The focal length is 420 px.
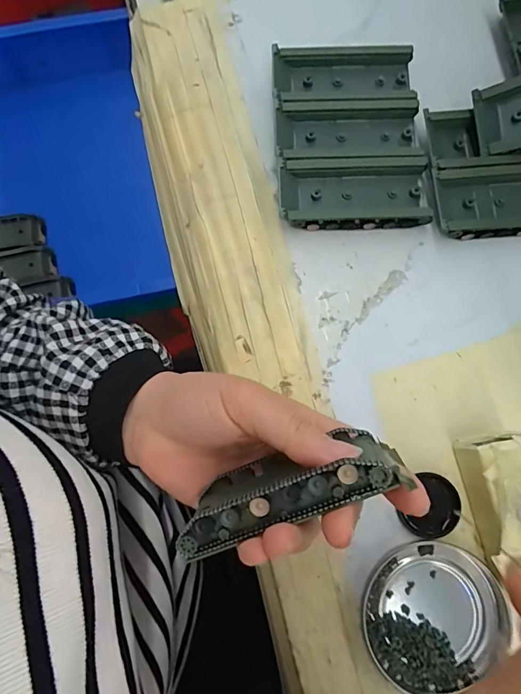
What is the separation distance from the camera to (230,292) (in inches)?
10.84

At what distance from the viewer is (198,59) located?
1.026 feet

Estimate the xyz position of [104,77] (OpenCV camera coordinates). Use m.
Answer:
(-0.208, -0.359, 0.564)

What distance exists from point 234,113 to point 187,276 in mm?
124

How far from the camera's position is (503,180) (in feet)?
0.933

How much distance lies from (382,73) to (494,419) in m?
0.248

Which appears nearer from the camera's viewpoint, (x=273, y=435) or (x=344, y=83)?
(x=273, y=435)

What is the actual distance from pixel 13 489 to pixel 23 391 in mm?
98

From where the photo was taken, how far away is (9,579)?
0.537 feet

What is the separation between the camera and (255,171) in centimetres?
29.5

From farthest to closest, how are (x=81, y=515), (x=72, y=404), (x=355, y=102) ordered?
(x=355, y=102) > (x=72, y=404) > (x=81, y=515)

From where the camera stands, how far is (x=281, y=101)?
0.948 feet

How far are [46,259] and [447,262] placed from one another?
466 millimetres

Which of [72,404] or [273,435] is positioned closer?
[273,435]

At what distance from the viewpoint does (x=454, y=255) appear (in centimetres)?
28.5

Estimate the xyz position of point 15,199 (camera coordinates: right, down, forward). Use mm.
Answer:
(-389, -234, 672)

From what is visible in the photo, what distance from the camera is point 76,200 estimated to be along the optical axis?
0.688 metres

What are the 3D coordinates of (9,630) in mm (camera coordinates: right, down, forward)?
(-94, 107, 159)

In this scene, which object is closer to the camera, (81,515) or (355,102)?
(81,515)

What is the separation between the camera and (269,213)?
0.288 meters

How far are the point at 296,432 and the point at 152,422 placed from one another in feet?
0.264

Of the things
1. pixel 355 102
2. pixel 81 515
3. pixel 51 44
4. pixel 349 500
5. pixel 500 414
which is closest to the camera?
pixel 349 500

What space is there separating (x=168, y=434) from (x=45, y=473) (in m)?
0.057
